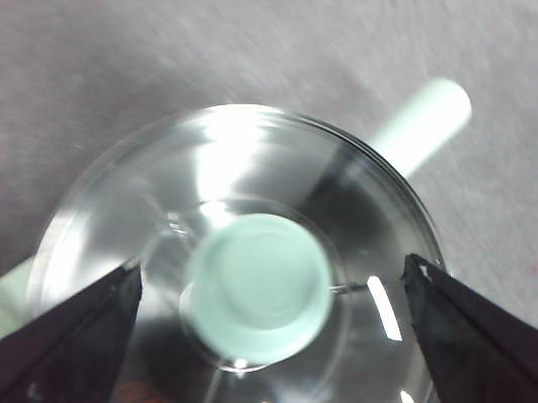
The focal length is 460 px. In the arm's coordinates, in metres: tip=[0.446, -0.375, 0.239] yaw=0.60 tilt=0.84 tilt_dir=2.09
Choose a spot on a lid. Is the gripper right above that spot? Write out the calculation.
Lid: at (179, 182)
Spot straight below the gripper: (273, 284)
Error right in the picture ≈ -0.034 m
Error up in the picture ≈ 0.049 m
Picture right, in the arm's axes = (cos(yaw), sin(yaw)) = (cos(0.60), sin(0.60)) = (0.825, 0.565)
Picture up, in the arm's axes = (-sin(yaw), cos(yaw)) = (-0.565, 0.825)
Move = error right · picture right + error up · picture up = -0.034 · (0.825, 0.565) + 0.049 · (-0.565, 0.825) = (-0.056, 0.021) m
Target = tip + move = (0.446, -0.375) + (-0.056, 0.021) = (0.390, -0.354) m
Length of the move = √((-0.056)² + 0.021²) = 0.060 m
Lined up (within 0.02 m)? 0.060 ≥ 0.02, so no
